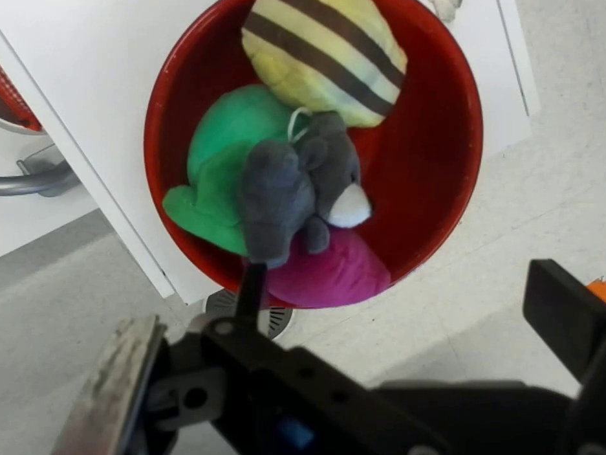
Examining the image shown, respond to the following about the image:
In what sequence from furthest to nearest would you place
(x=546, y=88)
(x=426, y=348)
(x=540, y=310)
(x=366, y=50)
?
(x=426, y=348) → (x=546, y=88) → (x=366, y=50) → (x=540, y=310)

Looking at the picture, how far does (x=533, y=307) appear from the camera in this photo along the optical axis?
155 millimetres

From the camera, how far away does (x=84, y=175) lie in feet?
0.886

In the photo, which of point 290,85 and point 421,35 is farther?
point 421,35

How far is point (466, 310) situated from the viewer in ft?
4.311

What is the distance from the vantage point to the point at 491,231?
123.0 centimetres

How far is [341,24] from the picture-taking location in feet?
0.536

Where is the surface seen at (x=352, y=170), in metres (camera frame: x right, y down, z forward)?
(0.021, -0.024, 0.198)

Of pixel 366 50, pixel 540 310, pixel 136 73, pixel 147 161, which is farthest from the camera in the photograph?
pixel 136 73

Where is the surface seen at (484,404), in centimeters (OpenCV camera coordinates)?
(3.5, 3.4, 9.0)

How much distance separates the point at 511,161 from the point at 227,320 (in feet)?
3.909

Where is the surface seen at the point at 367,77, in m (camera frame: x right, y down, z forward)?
(0.025, -0.058, 0.183)

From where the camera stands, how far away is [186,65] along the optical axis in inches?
8.27

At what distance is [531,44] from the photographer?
1.071 m

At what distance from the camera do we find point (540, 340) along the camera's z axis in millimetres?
1389

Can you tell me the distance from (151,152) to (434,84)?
13.7 centimetres

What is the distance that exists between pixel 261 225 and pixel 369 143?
0.371ft

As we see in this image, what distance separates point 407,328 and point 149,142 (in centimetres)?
119.2

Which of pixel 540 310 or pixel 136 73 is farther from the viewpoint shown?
pixel 136 73

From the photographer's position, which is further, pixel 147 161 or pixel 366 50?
pixel 147 161

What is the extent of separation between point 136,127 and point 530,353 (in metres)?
1.440

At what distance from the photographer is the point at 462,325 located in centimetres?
133.2

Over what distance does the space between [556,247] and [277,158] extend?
1.310m
